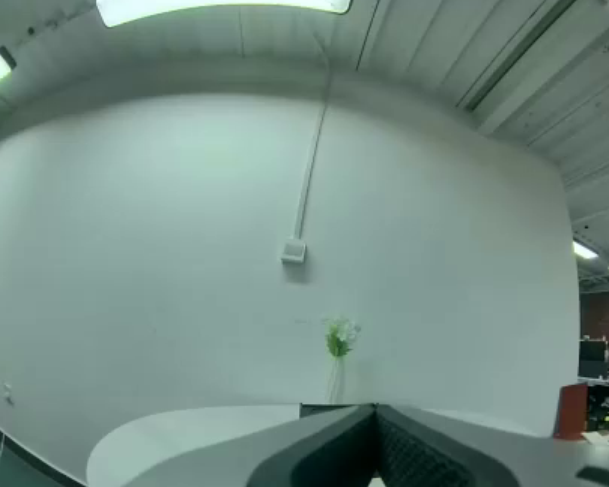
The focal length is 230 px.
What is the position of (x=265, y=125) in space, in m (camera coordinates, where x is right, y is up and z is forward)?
(-0.218, 0.605, 1.183)

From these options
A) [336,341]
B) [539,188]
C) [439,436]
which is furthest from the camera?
[539,188]

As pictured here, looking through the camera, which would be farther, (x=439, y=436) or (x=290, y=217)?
(x=290, y=217)

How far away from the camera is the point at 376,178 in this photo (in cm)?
106.4

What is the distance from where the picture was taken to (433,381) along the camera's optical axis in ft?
2.39

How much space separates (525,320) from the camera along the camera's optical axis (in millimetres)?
785

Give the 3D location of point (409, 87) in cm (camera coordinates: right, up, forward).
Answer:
(63.2, 110.2, 134.1)

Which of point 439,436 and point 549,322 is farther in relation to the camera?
point 549,322

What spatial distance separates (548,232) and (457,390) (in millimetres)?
1264

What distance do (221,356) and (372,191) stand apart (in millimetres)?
948

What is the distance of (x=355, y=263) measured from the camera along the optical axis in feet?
3.01

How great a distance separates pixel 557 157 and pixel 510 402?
2066 mm

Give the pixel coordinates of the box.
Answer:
(330,408)

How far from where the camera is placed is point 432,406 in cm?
68.7

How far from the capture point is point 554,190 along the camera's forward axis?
1106mm

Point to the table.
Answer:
[176,441]

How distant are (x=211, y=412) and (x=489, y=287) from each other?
4.288ft

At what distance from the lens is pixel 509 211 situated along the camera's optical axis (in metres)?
1.02

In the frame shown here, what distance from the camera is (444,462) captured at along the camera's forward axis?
0.129 ft
